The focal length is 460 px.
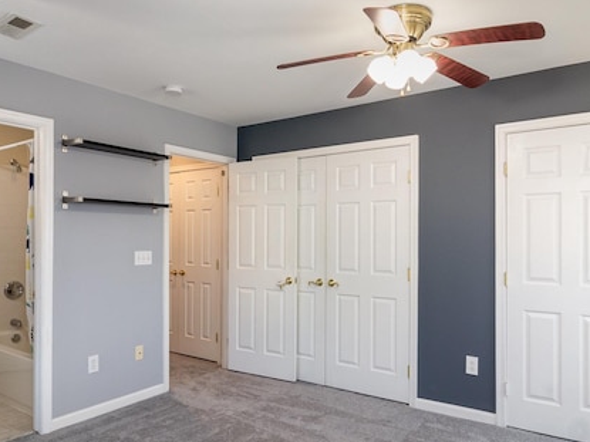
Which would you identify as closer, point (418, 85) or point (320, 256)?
point (418, 85)

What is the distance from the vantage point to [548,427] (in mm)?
3105

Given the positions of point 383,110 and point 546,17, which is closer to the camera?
point 546,17

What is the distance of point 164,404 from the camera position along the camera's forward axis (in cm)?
357

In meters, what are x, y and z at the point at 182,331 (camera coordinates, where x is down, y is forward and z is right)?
(1.25, 5.13, -1.27)

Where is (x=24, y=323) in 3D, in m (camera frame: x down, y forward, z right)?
(0.95, 4.17, -2.50)

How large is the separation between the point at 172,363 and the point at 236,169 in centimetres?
212

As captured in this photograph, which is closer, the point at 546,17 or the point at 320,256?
the point at 546,17

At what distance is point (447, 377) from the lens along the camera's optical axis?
3463 mm

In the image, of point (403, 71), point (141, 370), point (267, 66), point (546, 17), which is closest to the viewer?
point (403, 71)

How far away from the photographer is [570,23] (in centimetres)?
251

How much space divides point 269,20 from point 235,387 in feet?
9.76

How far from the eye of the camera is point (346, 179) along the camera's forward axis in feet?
13.1

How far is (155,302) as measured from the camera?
150 inches

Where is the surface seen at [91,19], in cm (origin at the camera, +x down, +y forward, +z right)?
(-104, 237, -105)

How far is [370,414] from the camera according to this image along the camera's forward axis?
3.43 metres

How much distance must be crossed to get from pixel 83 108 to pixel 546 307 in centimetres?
352

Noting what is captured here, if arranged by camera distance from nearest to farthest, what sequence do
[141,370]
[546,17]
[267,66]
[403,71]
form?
1. [403,71]
2. [546,17]
3. [267,66]
4. [141,370]

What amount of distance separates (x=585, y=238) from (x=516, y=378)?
3.45 feet

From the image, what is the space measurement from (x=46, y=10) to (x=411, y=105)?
2587mm

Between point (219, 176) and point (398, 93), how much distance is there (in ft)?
6.45

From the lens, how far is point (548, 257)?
3151 mm

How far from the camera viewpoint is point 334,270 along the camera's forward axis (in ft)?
13.3
